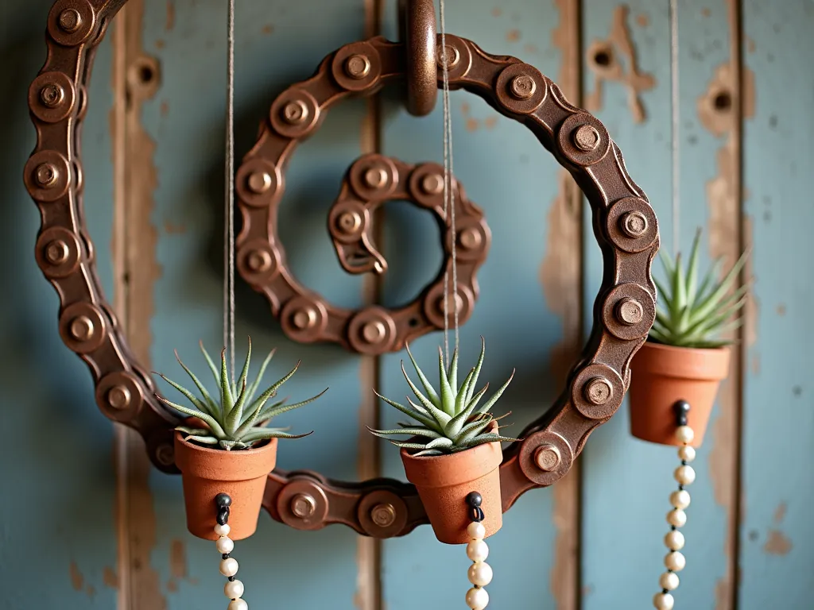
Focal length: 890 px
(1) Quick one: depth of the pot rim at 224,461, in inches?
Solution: 9.9 inches.
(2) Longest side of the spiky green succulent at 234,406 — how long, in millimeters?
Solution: 48 millimeters.
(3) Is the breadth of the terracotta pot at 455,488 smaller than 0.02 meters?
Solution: No.
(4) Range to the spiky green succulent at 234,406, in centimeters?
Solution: 25.4 centimeters.
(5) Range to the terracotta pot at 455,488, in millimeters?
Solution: 246 millimeters.
